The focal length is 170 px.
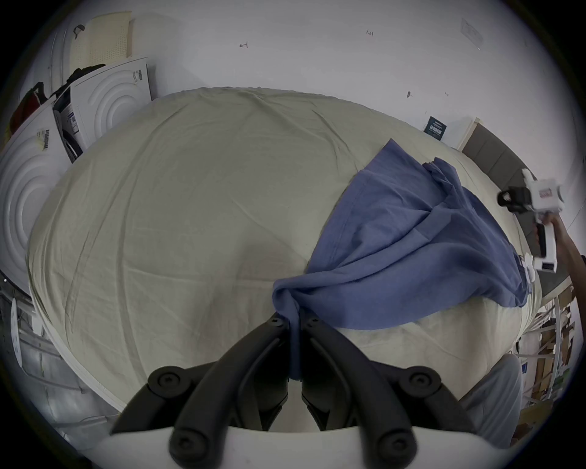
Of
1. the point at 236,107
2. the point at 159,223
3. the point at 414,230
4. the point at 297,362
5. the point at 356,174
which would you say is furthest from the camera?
the point at 236,107

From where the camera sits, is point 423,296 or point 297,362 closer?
point 297,362

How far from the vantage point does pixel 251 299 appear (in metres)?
0.134

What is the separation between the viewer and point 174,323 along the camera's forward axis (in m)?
0.111

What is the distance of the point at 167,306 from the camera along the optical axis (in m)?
0.118

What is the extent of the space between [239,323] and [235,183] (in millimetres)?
161

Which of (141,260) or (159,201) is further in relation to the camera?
(159,201)

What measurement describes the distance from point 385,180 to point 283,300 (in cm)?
23.4

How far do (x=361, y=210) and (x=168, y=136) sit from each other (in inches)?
15.47

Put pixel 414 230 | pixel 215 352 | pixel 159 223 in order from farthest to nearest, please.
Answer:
pixel 414 230 > pixel 159 223 > pixel 215 352

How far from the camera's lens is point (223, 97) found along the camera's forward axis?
455 millimetres

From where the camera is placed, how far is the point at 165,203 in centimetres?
17.5

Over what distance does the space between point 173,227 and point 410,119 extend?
1.323 meters

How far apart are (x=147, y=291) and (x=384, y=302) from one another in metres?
0.224

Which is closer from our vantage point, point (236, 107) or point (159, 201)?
point (159, 201)

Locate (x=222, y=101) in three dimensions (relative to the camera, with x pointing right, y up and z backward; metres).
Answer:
(-0.229, 0.435, -0.423)

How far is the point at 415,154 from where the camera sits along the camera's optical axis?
14.81 inches

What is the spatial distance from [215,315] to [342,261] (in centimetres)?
12.2

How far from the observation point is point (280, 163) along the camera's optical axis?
23.5 cm

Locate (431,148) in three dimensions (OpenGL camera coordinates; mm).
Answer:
(560, 352, -496)

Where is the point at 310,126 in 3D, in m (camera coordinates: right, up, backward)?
(0.038, 0.240, -0.333)

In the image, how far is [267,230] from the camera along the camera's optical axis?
0.171 meters

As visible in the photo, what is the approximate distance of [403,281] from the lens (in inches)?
5.94
